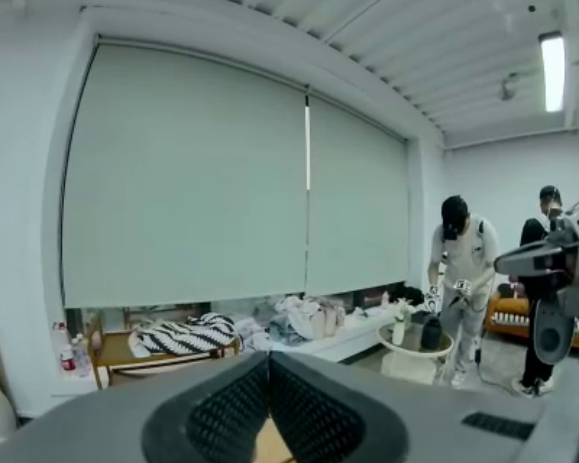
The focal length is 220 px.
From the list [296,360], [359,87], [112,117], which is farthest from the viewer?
[359,87]

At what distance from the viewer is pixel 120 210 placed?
3.497ft

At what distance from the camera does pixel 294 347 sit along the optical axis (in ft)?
4.936

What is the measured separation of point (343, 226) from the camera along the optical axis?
6.723 feet

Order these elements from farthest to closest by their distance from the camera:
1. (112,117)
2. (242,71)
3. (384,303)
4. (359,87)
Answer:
(384,303), (359,87), (242,71), (112,117)

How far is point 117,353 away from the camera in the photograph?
70.0 centimetres

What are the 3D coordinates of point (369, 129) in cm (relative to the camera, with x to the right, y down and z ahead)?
(92.1, -116.1, 234.0)

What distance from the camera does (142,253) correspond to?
1.129 metres

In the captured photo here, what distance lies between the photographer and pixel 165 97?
1198mm

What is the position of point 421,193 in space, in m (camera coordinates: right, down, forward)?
(1.736, -0.515, 2.671)

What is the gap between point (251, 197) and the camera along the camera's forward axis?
1.531 meters

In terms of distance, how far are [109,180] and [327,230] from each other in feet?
5.523

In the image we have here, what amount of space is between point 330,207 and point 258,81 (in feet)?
4.014

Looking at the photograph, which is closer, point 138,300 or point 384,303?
point 138,300

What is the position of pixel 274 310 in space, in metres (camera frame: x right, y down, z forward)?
(-0.124, 0.675, 1.789)

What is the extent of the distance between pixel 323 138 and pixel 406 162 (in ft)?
5.036

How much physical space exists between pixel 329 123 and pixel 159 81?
1.472 meters

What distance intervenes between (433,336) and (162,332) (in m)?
1.655

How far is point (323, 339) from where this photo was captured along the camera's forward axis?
1.652 metres

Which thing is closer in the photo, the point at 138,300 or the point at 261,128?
the point at 138,300

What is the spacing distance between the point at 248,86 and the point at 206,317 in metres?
1.673

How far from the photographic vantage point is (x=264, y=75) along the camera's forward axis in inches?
62.68

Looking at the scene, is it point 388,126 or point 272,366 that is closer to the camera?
point 272,366
